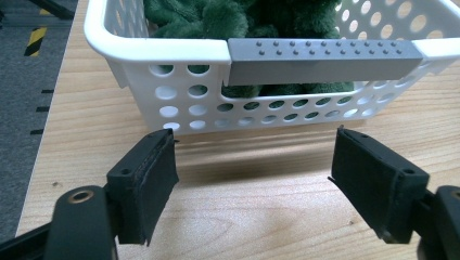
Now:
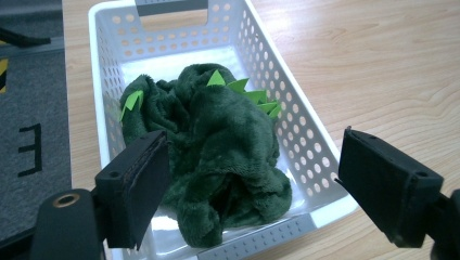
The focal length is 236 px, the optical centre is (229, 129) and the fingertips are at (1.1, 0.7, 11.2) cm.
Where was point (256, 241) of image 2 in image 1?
[327, 46]
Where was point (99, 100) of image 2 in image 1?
out of view
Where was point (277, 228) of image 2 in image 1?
[362, 41]
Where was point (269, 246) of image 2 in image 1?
[349, 57]
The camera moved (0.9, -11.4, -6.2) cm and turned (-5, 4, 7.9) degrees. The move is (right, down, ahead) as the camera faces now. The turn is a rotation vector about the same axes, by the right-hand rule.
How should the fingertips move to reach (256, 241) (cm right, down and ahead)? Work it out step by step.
Match in image 1: (327, 46)
Lens distortion: small
Corrected for the turn = (327, 46) rotated by (5, -4, -7.9) degrees = (298, 13)
Disparity in y = 13 − 241 = -228 px
Pixels from centre = 13 − 129 = -116 px
Depth = (focal length × move down − pixels from centre × move ahead) / disparity = (236 × (-11.4) − (-116) × (-6.2)) / (-228) = (-2690.4 − 719.2) / (-228) = -3409.6 / (-228) = 15.0 cm
Right of the camera = (x − centre x) × depth / focal length = (256 − 229) × 15.0 / 236 = 1.7 cm
Down from the camera = (y − centre y) × depth / focal length = (241 − 129) × 15.0 / 236 = 7.1 cm
Offset = (right, down, depth) − fingertips = (1.7, 7.1, 15.0) − (1.1, 0.7, 11.2) = (0.6, 6.4, 3.8) cm
Between the fingers? no
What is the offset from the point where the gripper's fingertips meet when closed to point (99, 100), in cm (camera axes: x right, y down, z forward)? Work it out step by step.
Match in image 1: out of view, so can't triangulate
Estimated depth ≈ 18.5 cm
Right of the camera = (x − centre x) × depth / focal length = (99 − 229) × 18.5 / 236 = -10.2 cm
Down from the camera = (y − centre y) × depth / focal length = (100 − 129) × 18.5 / 236 = -2.3 cm
Offset = (right, down, depth) − fingertips = (-10.2, -2.3, 18.5) − (1.1, 0.7, 11.2) = (-11.3, -3.0, 7.3) cm
Between the fingers? no
